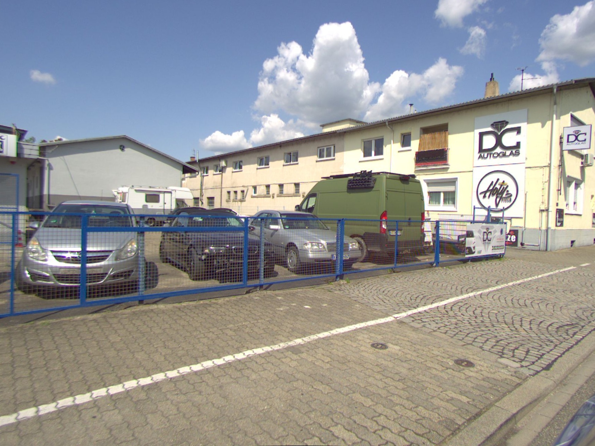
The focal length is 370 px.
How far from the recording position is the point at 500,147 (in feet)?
60.1

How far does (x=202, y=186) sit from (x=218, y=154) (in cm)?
591

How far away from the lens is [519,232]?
58.0 ft

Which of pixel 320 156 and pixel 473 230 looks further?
pixel 320 156

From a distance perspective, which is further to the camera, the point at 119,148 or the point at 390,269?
the point at 119,148

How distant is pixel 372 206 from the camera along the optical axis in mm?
10344

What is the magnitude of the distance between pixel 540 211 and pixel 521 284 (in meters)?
11.4

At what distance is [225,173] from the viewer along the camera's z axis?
131ft

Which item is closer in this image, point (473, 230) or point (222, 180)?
point (473, 230)

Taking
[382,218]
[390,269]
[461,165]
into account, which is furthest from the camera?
[461,165]

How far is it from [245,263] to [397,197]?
513cm

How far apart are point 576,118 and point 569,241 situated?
5977 mm

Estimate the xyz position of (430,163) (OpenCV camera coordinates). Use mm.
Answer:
(7695, -3293, 21186)

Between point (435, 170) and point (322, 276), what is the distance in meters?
16.1

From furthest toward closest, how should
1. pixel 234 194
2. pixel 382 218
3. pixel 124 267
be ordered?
pixel 234 194 → pixel 382 218 → pixel 124 267

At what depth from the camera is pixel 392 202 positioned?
10316 mm

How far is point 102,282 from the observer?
5.50 m

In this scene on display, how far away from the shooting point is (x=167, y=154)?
33711mm

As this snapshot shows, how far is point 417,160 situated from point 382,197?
12.9 m

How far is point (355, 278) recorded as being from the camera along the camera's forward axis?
807 cm

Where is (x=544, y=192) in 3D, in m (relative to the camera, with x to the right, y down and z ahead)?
(11.42, -1.35, 16.96)

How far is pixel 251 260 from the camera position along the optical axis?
7.41 meters

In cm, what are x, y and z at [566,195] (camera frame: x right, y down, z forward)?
(1262, -125, 1718)
